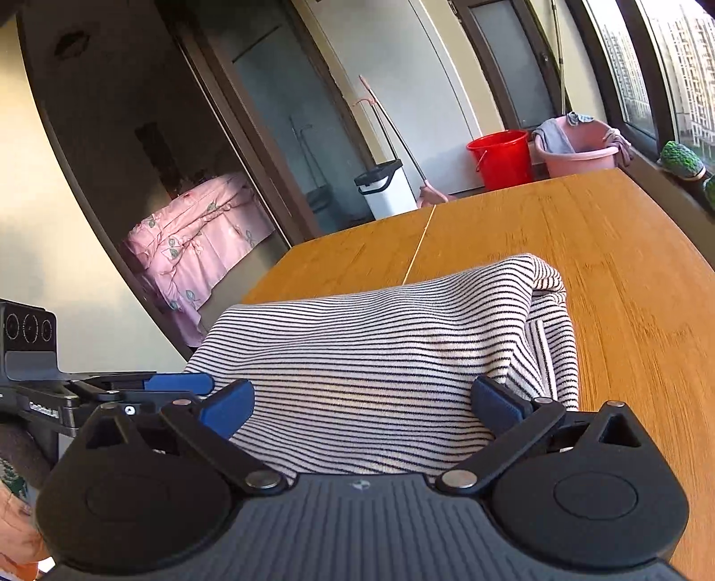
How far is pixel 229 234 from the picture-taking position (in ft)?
5.612

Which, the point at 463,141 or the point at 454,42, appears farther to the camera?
the point at 463,141

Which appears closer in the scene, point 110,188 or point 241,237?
point 241,237

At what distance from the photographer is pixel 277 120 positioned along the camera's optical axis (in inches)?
69.95

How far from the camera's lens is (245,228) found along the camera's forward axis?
1.808 metres

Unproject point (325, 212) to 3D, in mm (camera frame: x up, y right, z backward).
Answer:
(501, -193, -1750)

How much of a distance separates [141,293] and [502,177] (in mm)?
1595

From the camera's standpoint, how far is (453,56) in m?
1.405

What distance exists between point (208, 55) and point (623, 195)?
1456 mm

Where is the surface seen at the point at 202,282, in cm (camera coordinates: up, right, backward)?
(11.5, -79.6, -153.8)

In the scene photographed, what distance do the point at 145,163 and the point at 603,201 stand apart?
4.038 meters

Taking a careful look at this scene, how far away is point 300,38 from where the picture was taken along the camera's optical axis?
59.60 inches

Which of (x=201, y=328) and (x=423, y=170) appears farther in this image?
(x=423, y=170)

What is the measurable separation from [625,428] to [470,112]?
1961mm

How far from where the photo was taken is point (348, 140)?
1.858 m

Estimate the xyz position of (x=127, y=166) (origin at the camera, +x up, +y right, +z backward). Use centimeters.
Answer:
(148.6, -251.8, -271.3)

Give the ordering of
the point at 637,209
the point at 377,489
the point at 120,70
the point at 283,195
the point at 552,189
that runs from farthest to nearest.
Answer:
the point at 120,70 → the point at 283,195 → the point at 552,189 → the point at 637,209 → the point at 377,489

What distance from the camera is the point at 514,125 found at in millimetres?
1550

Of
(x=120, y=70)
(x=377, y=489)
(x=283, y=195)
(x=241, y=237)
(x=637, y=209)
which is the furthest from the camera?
(x=120, y=70)

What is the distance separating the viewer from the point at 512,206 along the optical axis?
1.124 feet

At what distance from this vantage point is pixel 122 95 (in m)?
2.487

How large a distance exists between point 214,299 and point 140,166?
100.91 inches

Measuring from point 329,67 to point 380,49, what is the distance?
341 mm
